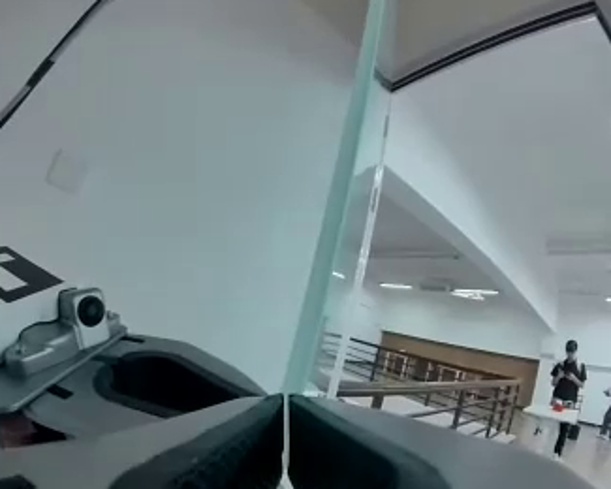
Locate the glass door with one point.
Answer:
(356,162)

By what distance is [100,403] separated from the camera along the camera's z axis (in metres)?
0.096

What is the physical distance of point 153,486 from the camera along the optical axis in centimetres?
4.6

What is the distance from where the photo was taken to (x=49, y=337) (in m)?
0.106

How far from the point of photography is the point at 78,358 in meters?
0.114

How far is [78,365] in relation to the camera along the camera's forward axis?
0.111m
